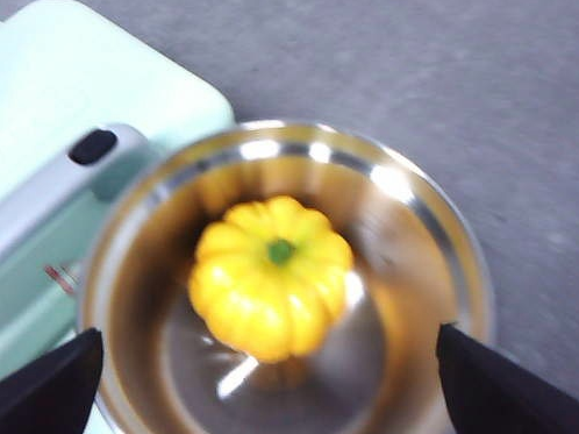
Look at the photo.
What's the actual width across the yellow pumpkin at (x=273, y=263)? No need to be exact.
I'd put it at 8 cm.
Can you tell how far the yellow pumpkin at (x=273, y=263) is from the camera? No need to be exact.
Close to 24 cm.
